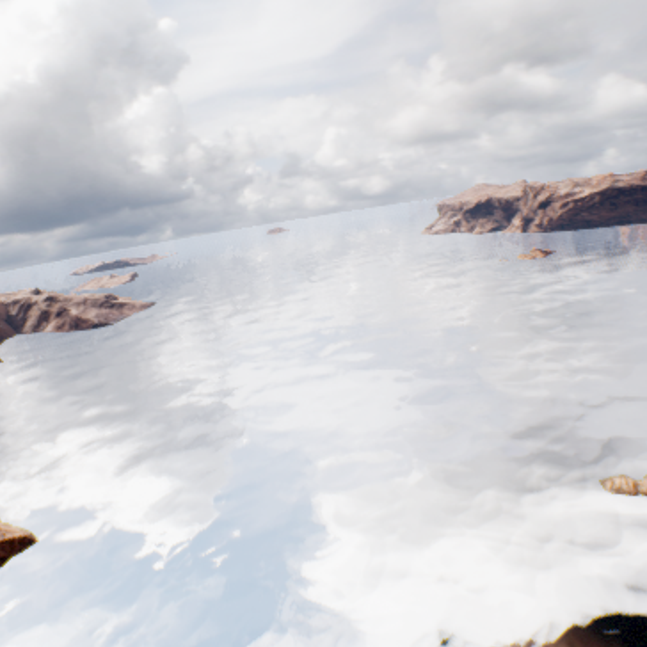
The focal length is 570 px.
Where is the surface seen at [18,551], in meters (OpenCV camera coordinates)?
(-25.81, 19.02, 47.66)

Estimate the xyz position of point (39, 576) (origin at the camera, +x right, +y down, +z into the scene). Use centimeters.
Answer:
(-2219, 1944, 4444)

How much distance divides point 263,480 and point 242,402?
21.4 metres

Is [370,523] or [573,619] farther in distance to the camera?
[370,523]

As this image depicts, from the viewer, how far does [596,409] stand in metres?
61.2

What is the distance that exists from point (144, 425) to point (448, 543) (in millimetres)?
42262

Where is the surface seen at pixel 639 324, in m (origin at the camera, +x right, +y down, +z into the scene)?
(42.52, -0.53, 85.16)

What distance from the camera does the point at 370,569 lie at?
4168 centimetres

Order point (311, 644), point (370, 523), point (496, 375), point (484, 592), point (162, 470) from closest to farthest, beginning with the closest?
point (311, 644) → point (484, 592) → point (370, 523) → point (162, 470) → point (496, 375)

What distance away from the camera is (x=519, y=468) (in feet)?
171

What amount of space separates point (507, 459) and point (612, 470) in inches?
304

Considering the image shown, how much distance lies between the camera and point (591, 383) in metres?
67.6

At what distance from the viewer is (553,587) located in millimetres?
38531

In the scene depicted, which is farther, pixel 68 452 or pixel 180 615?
pixel 68 452

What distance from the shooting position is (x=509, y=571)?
40257mm

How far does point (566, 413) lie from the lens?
61208 millimetres

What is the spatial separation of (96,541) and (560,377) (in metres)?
52.0

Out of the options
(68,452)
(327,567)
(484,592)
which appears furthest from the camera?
(68,452)

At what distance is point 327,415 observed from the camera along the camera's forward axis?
223 ft

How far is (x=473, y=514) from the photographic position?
153 feet

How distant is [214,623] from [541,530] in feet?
75.7

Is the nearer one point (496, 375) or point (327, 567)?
point (327, 567)

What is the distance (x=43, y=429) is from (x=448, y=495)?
178ft
